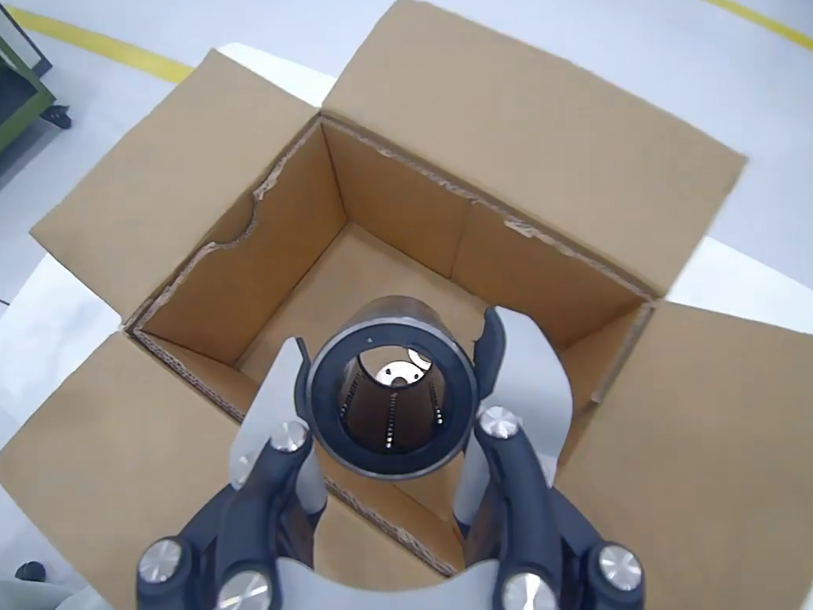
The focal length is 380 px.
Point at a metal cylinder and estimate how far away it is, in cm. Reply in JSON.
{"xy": [391, 463], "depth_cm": 10.6}
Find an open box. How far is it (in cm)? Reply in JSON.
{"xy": [541, 140], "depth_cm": 27.6}
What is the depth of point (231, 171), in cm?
29.6
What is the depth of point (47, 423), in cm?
23.7
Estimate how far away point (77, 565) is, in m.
0.21
